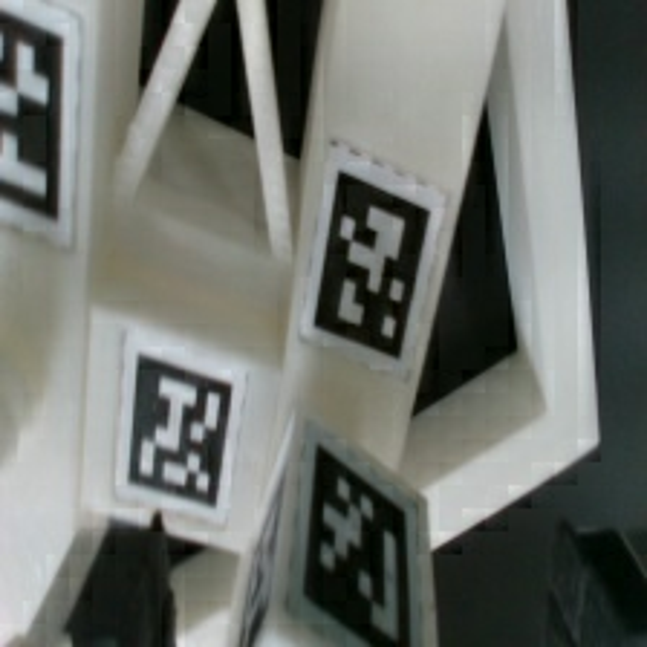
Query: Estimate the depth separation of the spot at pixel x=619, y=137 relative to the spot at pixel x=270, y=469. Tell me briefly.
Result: Roughly 8.1cm.
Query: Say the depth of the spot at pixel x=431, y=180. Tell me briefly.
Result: 9.3cm, roughly.
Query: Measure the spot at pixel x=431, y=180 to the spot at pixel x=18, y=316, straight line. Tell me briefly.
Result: That's roughly 8.5cm.
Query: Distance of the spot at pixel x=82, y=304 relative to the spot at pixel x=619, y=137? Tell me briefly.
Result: Roughly 20.0cm in a straight line.
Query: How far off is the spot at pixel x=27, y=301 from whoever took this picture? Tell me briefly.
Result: The spot at pixel x=27, y=301 sits about 9.2cm away.
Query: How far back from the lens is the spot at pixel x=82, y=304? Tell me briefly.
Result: I'd say 9.4cm.
